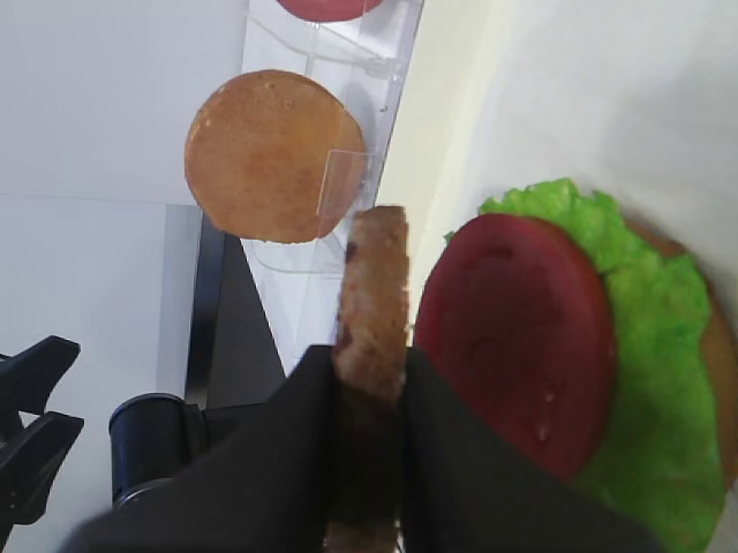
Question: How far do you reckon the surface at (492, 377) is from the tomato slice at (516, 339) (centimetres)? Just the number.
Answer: 1.5

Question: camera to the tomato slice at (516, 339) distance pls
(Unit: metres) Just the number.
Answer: 0.156

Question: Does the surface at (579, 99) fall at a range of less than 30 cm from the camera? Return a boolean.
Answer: true

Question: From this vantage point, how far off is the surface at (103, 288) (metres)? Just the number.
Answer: 1.148

